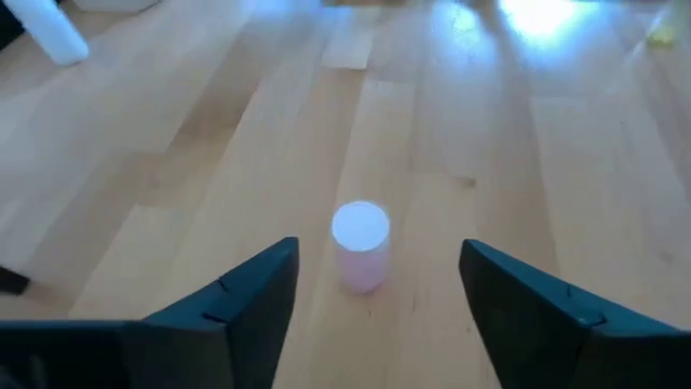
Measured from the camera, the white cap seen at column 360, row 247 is 6.1 inches away.
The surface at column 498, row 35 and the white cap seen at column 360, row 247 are 12.1 inches apart.
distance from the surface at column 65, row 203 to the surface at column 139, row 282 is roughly 3.9 inches
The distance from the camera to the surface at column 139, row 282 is 8.4 inches.
